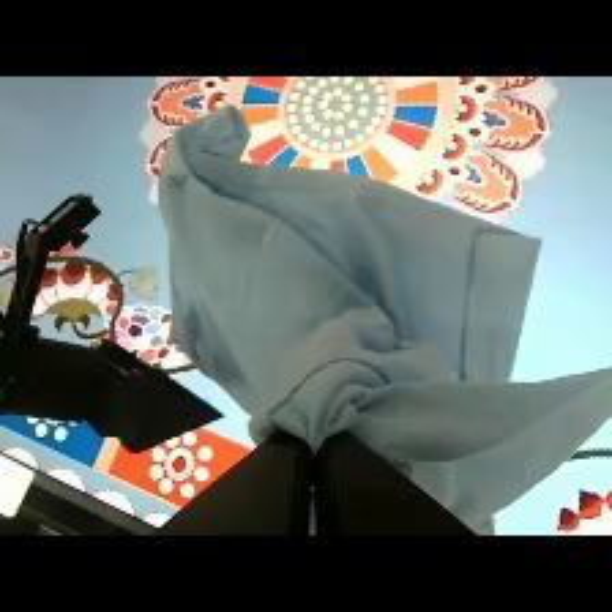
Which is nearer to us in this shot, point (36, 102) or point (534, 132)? Point (534, 132) is the nearer one.
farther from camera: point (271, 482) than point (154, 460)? Nope
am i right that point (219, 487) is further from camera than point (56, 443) Nope
